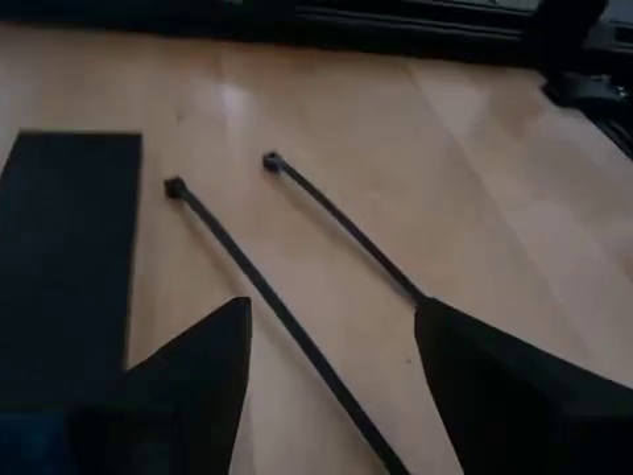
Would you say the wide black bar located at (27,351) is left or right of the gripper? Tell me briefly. Hmm, left.
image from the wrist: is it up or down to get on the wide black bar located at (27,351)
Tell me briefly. Down in the wrist-cam view.
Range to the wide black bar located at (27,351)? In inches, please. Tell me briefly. Close to 4.7 inches.
